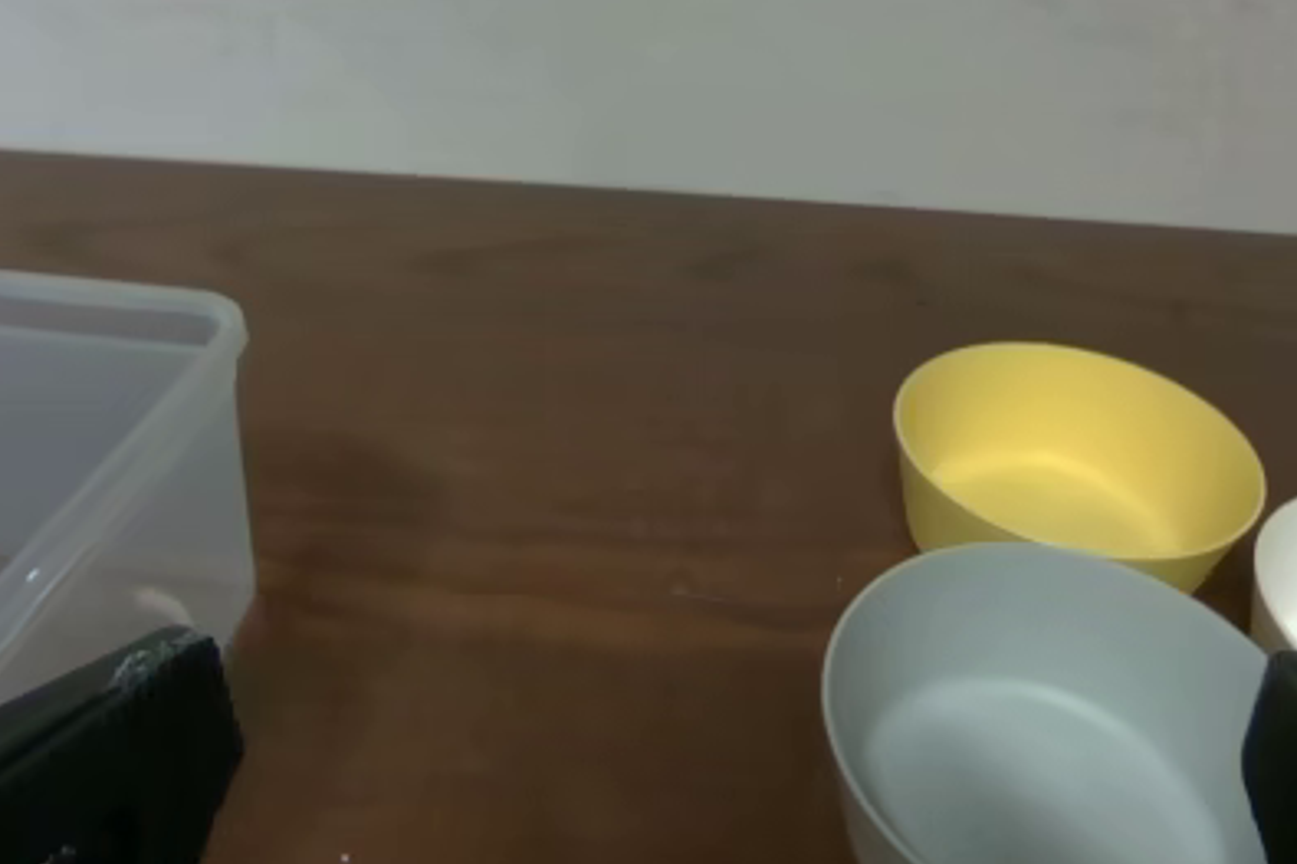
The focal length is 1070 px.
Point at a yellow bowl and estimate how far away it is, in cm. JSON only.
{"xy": [1065, 448], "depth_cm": 41.2}
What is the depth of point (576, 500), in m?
0.382
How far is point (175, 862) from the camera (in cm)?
8.8
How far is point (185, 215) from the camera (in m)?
0.553
